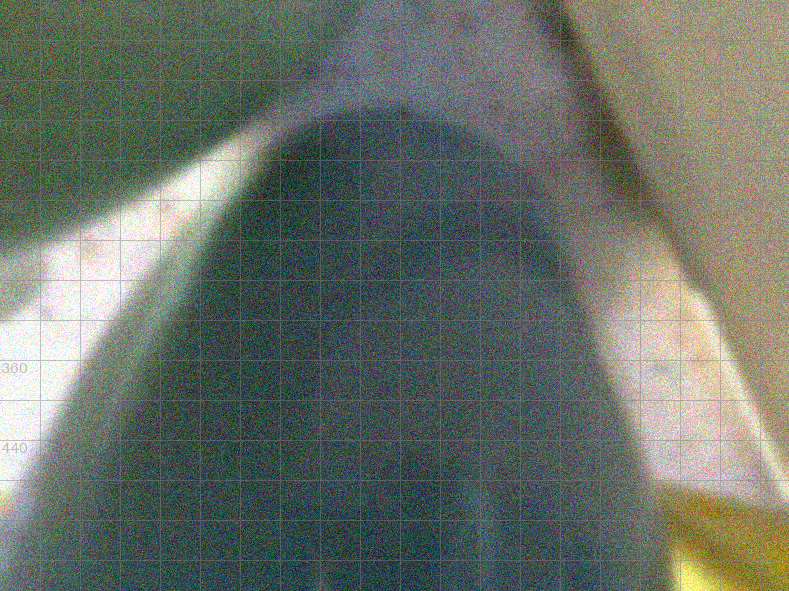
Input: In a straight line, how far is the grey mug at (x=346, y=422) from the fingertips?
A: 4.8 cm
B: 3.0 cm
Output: B: 3.0 cm
